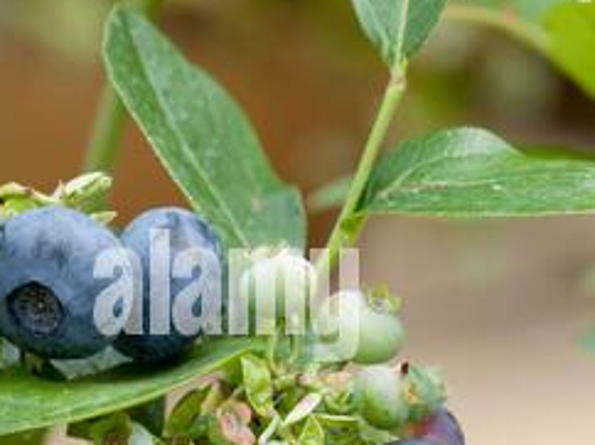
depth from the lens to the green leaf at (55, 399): 28.6 cm
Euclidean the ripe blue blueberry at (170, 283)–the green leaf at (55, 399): 1.7 cm
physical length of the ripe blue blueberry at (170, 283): 1.4 cm
